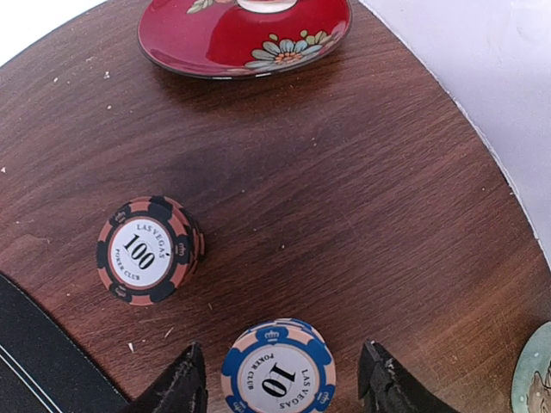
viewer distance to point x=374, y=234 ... 0.14 m
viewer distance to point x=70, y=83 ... 0.18 m
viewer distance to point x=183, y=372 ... 0.07 m
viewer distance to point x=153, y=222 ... 0.10 m
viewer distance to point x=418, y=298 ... 0.13 m
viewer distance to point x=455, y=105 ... 0.17 m
